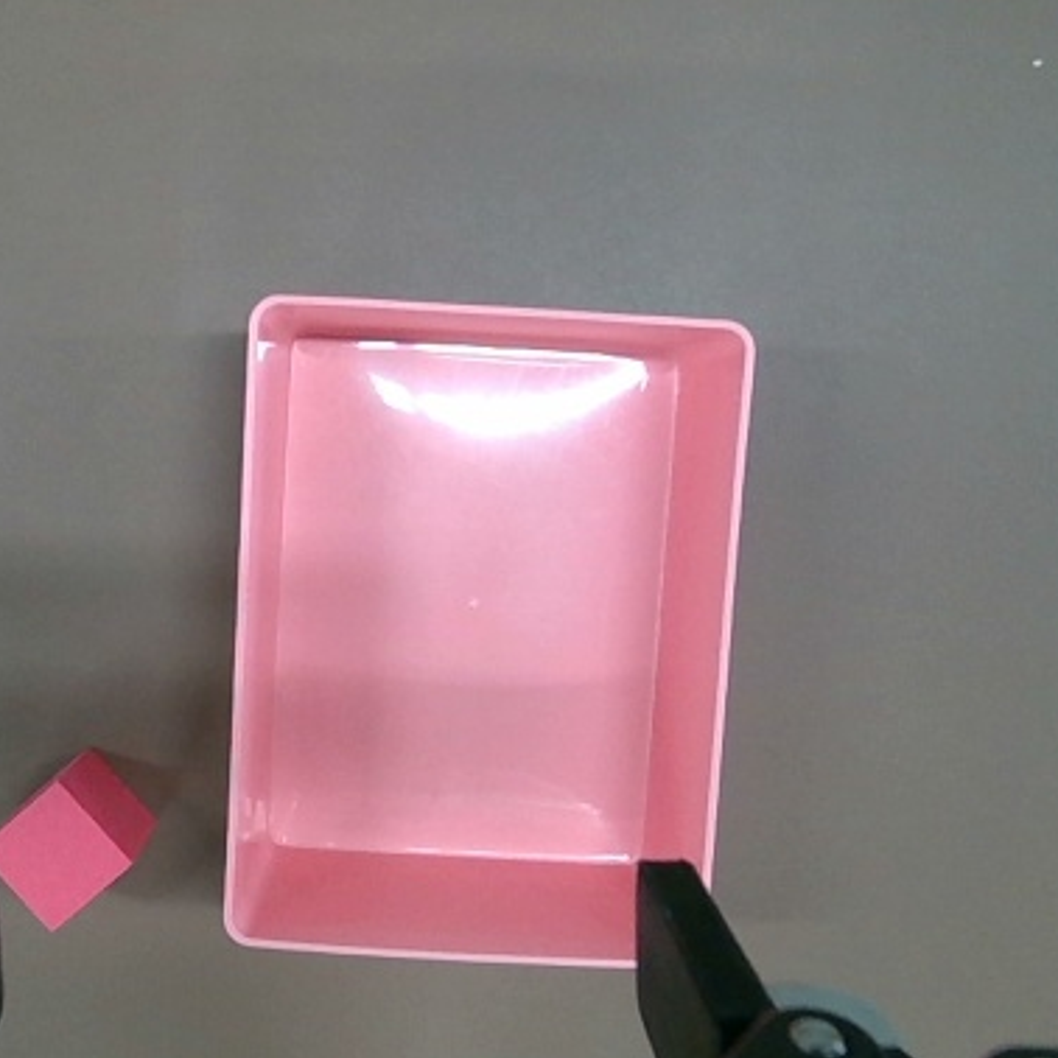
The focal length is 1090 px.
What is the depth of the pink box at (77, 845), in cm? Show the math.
True span: about 6.0 cm
Edge pixels: (35, 798), (109, 882)
Span in the image = sqrt((109 - 35)^2 + (882 - 798)^2) = 112 px
Depth = focal length * true span / span in the image = 1090 * 6.0 / 112 = 58.4 cm
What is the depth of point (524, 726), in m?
0.625
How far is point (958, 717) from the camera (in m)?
0.623
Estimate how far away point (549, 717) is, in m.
0.624
